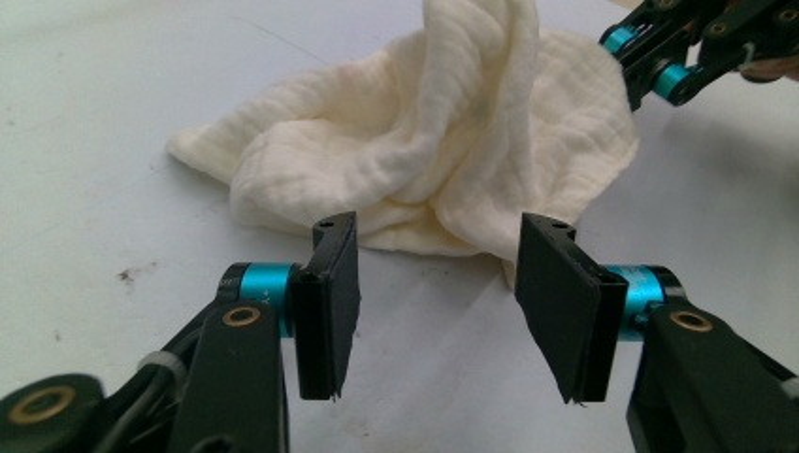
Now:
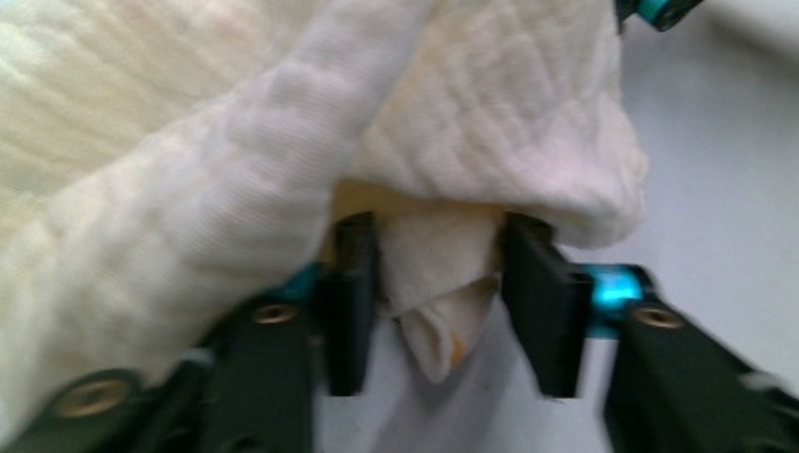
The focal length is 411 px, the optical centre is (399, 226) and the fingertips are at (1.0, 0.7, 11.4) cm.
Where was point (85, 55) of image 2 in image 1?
[318, 100]
